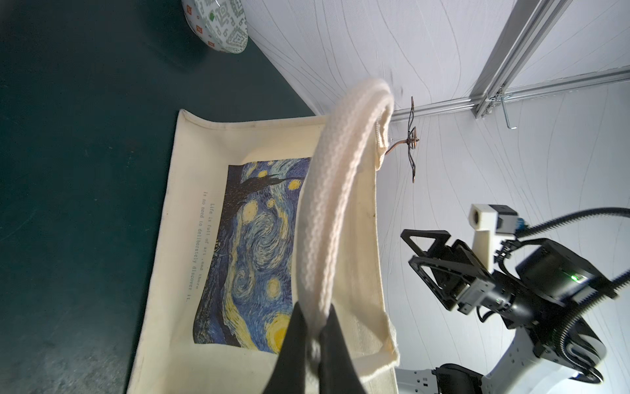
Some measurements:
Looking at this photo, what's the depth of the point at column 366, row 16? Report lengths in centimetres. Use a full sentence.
The z-distance from the camera to the point at column 366, row 16 is 47.5 cm.
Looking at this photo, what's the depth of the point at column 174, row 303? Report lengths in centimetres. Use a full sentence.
The z-distance from the camera to the point at column 174, row 303 is 29.0 cm.
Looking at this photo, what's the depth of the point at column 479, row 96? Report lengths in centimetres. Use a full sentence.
The z-distance from the camera to the point at column 479, row 96 is 75.6 cm.
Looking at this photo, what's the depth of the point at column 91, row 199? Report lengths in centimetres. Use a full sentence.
The z-distance from the camera to the point at column 91, row 199 is 22.4 cm.
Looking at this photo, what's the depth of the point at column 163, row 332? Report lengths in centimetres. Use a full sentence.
The z-distance from the camera to the point at column 163, row 332 is 27.6 cm.
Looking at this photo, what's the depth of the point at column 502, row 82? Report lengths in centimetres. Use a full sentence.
The z-distance from the camera to the point at column 502, row 82 is 60.2 cm.
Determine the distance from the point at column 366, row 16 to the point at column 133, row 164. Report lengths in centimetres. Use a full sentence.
Measured point to point, the point at column 366, row 16 and the point at column 133, row 164 are 50.9 cm apart.
